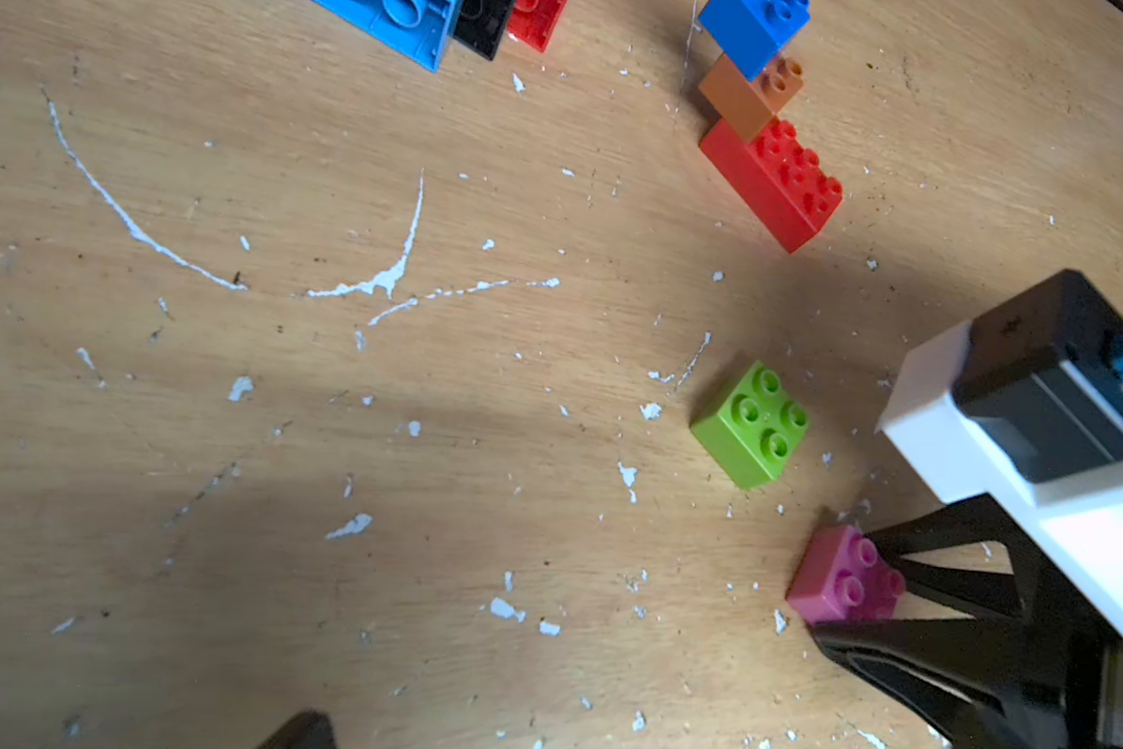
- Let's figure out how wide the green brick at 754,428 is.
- About 3.6 centimeters across.
